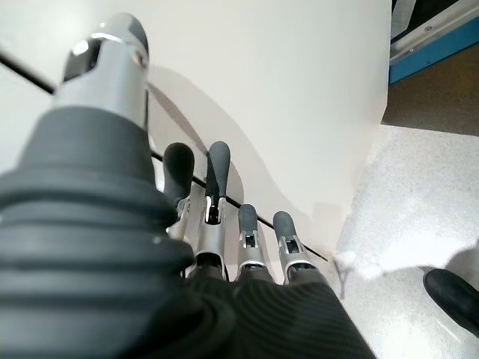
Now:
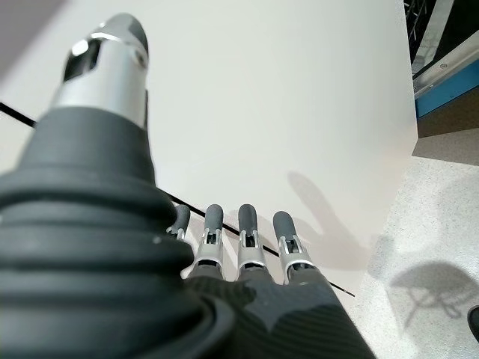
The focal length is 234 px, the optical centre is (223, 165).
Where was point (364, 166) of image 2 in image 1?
[346, 130]
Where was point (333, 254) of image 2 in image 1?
[315, 223]
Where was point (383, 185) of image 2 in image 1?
[358, 151]
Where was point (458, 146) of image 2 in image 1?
[420, 113]
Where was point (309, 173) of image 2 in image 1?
[301, 135]
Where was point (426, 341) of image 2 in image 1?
[395, 298]
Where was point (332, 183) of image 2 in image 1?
[320, 147]
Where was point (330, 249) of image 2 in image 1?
[313, 218]
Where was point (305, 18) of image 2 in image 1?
out of view
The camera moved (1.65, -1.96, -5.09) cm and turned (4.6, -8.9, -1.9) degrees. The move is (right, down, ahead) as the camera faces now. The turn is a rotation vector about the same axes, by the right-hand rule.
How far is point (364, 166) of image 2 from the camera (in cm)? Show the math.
Match in image 1: (346, 130)
Lens distortion: small
With the camera's turn undone = (346, 130) rotated by (-4.6, 8.9, 1.9) degrees = (397, 152)
Disparity in x = 397 - 364 = 33 px
Pixels from centre = 397 - 223 = 174 px
Depth = (focal length × move right - pixels from centre × move ahead) / disparity = (234 × 1.65 - 174 × (-5.09)) / 33 = (386.1 - (-885.66)) / 33 = 1271.76 / 33 = 38.5 cm
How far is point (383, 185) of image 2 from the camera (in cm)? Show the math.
Match in image 1: (358, 151)
Lens distortion: too large to triangulate
Estimated depth ≈ 46.1 cm
